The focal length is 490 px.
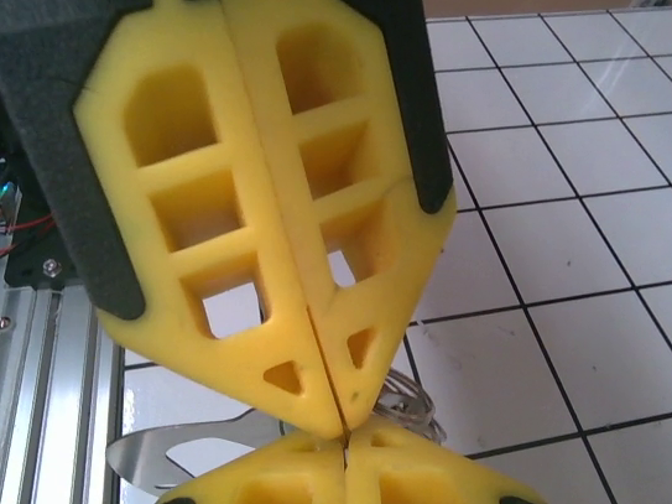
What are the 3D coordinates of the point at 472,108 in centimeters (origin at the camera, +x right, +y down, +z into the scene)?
(14.3, -15.1, 51.9)

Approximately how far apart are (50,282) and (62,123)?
0.36 metres

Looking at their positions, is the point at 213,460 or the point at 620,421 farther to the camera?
the point at 620,421

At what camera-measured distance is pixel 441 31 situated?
1.971 ft

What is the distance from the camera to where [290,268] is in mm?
65

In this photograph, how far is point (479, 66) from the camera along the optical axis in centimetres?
56.3

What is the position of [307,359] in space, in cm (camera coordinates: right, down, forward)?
(-0.4, 1.5, 6.8)

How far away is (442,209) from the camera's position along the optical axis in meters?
0.07

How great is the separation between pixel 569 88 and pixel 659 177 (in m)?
0.14

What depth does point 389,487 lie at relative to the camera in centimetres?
7.0

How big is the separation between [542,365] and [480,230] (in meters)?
0.12

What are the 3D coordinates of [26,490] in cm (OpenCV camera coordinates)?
(-18.5, 14.2, 28.4)

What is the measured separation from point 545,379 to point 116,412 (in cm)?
29.4

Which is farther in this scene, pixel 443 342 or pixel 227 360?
pixel 443 342

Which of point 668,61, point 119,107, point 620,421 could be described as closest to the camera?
point 119,107

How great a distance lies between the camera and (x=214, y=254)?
0.203ft

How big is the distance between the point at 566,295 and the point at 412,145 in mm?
368

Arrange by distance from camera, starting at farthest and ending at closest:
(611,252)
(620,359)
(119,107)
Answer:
(611,252), (620,359), (119,107)

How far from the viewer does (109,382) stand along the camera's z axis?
0.32 metres

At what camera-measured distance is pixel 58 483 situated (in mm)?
287

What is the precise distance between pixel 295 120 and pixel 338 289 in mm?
23

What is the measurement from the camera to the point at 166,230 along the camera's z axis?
0.06 meters

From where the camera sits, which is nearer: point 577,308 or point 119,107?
point 119,107
